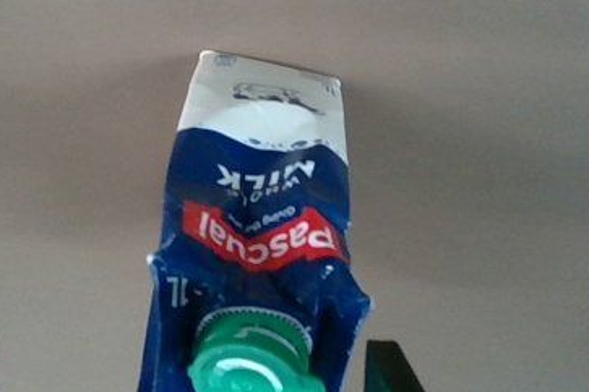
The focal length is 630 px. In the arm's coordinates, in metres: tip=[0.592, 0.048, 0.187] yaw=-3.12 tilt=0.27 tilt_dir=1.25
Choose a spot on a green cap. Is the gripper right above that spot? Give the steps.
Green cap: pixel (250, 366)
Going straight down, the gripper lands at: (186, 355)
Offset right in the image ≈ 0.017 m
Offset up in the image ≈ 0.003 m
Image right, in the arm's axes = (cos(yaw), sin(yaw)) = (cos(-3.12), sin(-3.12)) = (-1.000, -0.022)
Image up, in the arm's axes = (-sin(yaw), cos(yaw)) = (0.022, -1.000)
Move = offset right · image right + offset up · image up = 0.017 · (-1.000, -0.022) + 0.003 · (0.022, -1.000) = (-0.017, -0.003) m
Goal = tip + move = (0.592, 0.048) + (-0.017, -0.003) = (0.575, 0.045) m
Distance to move = √((-0.017)² + (-0.003)²) = 0.017 m
Lined up (within 0.02 m)? 0.017 < 0.02, so yes
